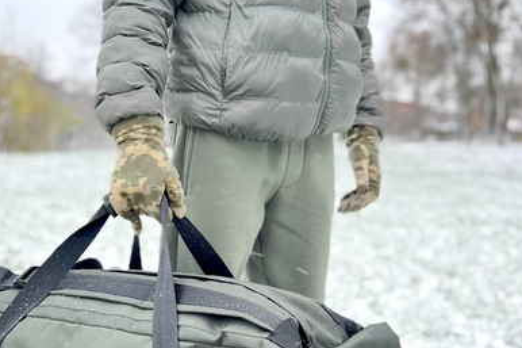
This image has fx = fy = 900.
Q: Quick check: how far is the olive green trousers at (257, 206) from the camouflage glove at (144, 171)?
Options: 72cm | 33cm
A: 33cm
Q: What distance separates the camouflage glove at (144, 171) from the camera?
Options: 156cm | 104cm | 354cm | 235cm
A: 156cm
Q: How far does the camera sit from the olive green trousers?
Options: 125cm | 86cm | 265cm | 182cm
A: 182cm
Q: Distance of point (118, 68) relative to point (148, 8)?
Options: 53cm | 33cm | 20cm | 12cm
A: 12cm
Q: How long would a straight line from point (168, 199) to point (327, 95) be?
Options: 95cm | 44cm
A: 44cm
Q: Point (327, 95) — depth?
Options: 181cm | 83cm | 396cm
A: 181cm
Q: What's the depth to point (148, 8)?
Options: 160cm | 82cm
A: 160cm
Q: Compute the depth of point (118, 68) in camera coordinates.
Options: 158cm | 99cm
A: 158cm
